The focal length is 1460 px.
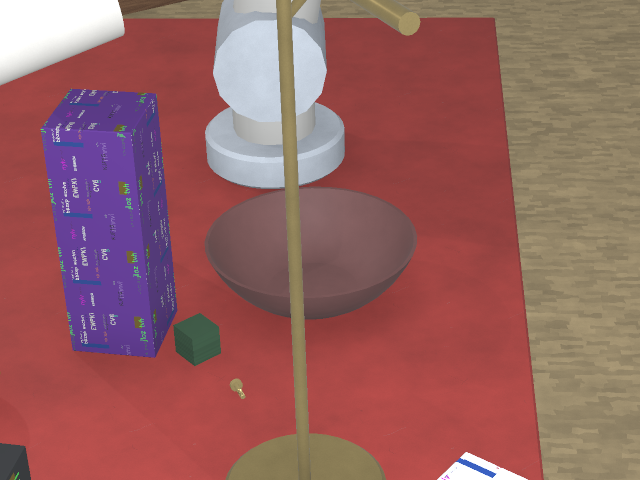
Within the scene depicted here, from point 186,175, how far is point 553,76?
1.839m

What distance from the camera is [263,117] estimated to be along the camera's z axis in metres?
1.386

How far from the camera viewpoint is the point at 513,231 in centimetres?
133.8

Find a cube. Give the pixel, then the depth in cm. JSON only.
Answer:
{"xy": [197, 339], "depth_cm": 116.5}

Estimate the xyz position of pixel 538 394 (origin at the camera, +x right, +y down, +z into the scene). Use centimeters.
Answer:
(32.9, 23.3, 220.4)

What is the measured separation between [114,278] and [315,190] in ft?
0.775

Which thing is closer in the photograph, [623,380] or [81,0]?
[81,0]

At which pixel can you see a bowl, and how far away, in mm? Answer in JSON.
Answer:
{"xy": [331, 248], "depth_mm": 1303}

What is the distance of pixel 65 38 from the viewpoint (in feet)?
2.766

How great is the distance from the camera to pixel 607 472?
6.722 ft

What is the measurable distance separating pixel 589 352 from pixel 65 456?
135.3 centimetres

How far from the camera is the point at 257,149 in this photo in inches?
55.67

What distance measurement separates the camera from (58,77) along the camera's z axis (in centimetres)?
165.0

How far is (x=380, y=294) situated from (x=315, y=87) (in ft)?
0.839

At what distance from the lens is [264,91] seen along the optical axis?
1372 mm

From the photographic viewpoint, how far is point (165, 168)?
1.460 metres

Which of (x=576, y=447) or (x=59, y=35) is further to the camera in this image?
(x=576, y=447)

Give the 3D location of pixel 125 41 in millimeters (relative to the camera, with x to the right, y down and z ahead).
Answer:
(-230, -235, 1730)
